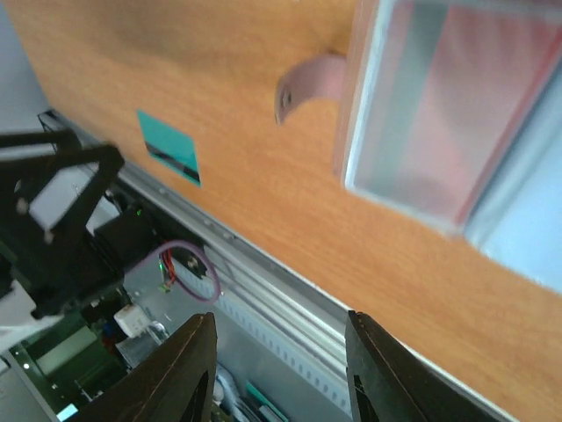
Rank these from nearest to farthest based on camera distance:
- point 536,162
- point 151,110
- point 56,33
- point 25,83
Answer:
point 536,162 → point 151,110 → point 56,33 → point 25,83

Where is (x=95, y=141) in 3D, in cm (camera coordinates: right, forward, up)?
(-24.7, 46.2, 9.1)

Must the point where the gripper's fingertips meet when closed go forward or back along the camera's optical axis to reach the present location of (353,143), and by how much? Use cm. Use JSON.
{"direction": "forward", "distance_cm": 6.5}

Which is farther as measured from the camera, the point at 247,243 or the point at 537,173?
the point at 247,243

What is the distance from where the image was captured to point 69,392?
3259 millimetres

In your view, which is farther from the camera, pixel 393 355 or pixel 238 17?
pixel 238 17

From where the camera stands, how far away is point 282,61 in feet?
0.608

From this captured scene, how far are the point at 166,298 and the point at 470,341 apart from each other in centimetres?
54.2

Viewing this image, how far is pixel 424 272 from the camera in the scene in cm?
19.7

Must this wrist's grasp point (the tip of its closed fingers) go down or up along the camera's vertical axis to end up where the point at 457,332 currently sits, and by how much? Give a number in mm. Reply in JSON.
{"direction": "down", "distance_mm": 40}

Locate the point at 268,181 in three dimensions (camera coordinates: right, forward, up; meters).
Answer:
(-0.007, 0.250, 0.019)

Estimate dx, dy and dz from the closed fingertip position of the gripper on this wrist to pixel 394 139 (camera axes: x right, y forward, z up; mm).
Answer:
(49, 52, 63)

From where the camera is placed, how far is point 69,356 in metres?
3.386

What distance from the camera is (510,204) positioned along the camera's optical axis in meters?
0.134

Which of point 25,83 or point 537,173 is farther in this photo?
point 25,83

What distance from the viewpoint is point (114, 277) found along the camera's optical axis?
385 mm

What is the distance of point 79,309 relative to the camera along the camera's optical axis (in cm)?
35.8

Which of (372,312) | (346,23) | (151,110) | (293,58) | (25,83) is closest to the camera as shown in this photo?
(346,23)

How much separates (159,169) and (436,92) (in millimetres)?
302

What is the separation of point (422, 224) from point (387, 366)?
0.424 feet

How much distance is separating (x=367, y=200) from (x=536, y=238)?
8.3 centimetres

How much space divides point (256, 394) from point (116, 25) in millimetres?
519

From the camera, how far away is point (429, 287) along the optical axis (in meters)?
0.201

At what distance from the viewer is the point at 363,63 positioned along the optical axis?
0.457ft

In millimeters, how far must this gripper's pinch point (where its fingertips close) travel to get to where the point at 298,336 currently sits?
270

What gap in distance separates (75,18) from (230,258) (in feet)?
0.882

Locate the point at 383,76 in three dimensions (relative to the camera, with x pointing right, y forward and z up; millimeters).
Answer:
(41, 135, 52)
